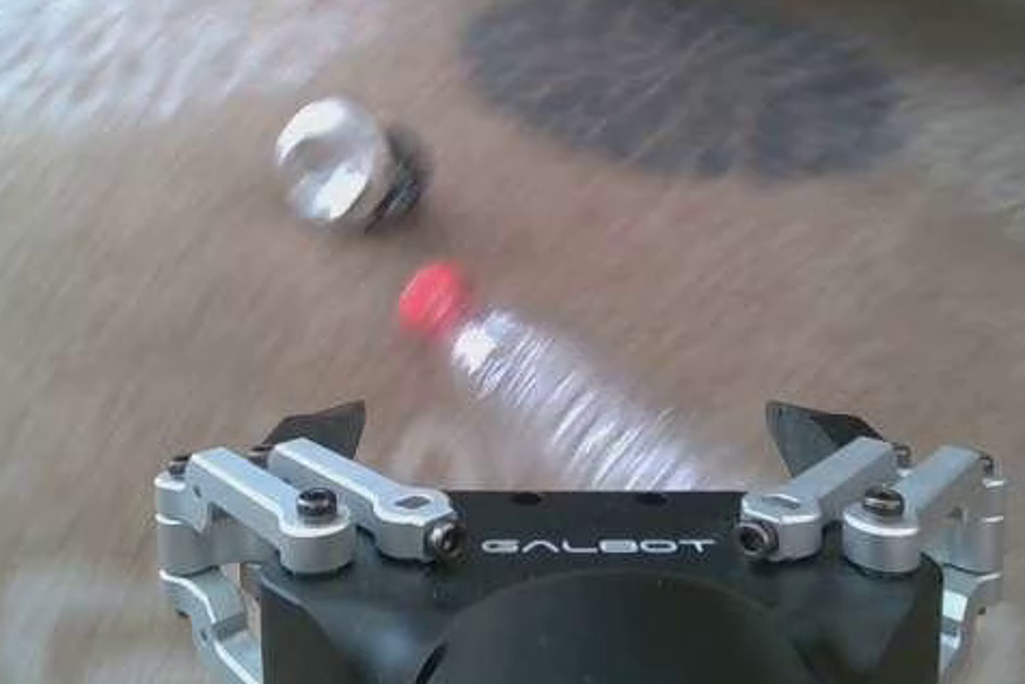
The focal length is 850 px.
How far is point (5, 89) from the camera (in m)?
0.564
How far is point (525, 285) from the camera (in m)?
0.444
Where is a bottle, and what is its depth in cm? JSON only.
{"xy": [352, 173], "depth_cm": 44.4}
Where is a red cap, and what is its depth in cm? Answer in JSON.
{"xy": [434, 303], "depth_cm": 36.7}
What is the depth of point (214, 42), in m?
0.653
